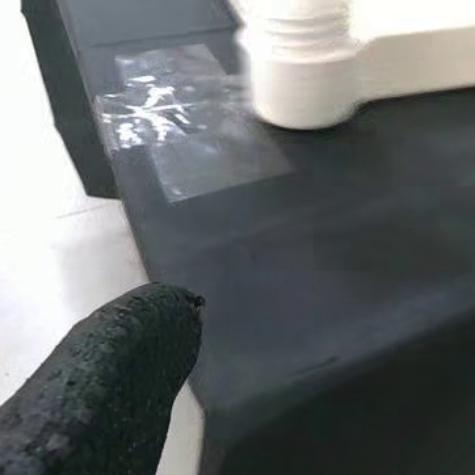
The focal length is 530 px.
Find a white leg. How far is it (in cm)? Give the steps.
Pixel: (297, 42)
Endpoints: (243, 33), (347, 29)
Apparent size = sqrt((347 - 243)^2 + (33 - 29)^2) = 104 px
Actual size: about 4.5 cm
Distance from the camera = focal length * actual size / apparent size = 530 * 4.5 / 104 = 22.9 cm
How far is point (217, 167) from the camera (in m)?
0.212
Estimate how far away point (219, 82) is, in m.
0.265
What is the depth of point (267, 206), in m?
0.195
